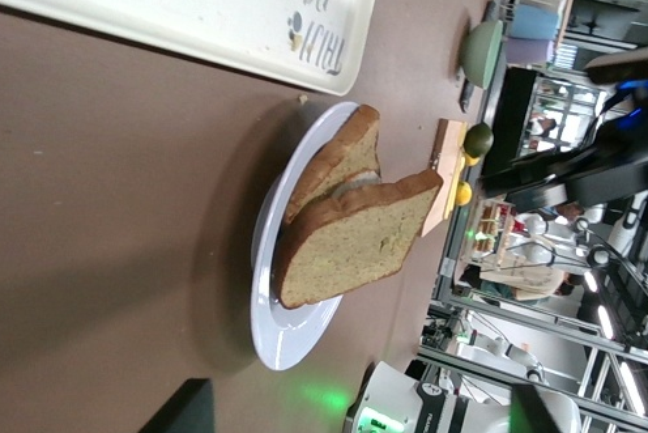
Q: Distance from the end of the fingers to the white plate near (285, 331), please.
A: Approximately 0.252 meters.
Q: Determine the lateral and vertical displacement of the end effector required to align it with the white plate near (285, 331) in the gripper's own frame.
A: Left: 0.077 meters, then down: 0.047 meters.
